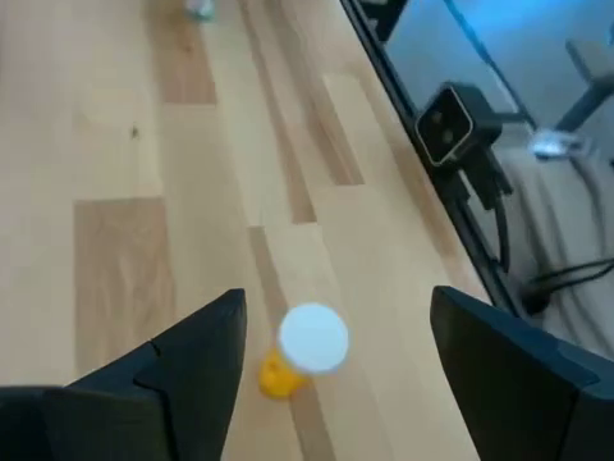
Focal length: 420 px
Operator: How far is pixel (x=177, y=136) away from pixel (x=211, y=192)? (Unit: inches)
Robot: Approximately 1.9 in.
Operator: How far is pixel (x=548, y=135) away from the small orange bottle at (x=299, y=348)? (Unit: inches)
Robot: Approximately 28.8 in.
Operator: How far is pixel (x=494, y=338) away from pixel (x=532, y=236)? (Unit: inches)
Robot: Approximately 24.1 in.
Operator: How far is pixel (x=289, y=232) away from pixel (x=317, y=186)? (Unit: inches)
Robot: Approximately 1.7 in.
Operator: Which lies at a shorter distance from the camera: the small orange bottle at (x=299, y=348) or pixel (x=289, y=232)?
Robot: It's the small orange bottle at (x=299, y=348).
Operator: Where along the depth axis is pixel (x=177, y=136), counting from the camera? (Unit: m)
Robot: I'd estimate 0.262 m.
